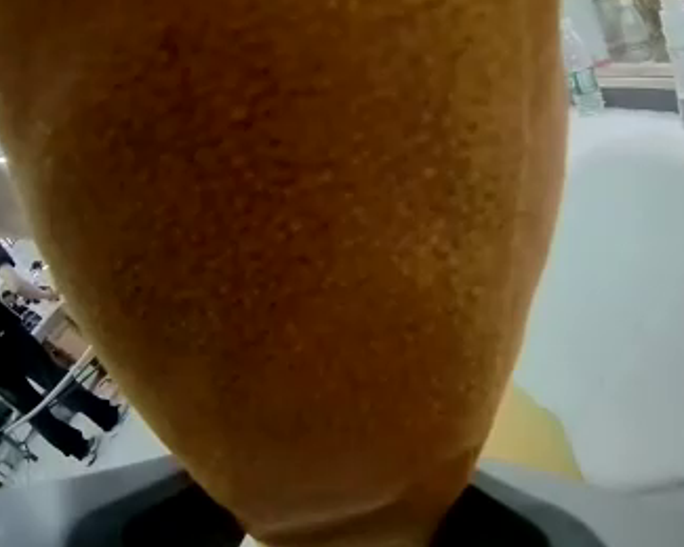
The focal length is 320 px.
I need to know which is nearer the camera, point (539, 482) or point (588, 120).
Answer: point (539, 482)
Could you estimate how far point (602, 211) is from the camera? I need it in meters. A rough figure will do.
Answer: roughly 0.32 m
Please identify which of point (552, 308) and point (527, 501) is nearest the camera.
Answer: point (527, 501)
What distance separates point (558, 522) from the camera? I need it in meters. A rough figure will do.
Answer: roughly 0.04 m
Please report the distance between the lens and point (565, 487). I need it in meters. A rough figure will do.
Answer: roughly 0.05 m
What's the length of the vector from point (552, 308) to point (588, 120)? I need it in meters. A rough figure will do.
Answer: roughly 0.51 m
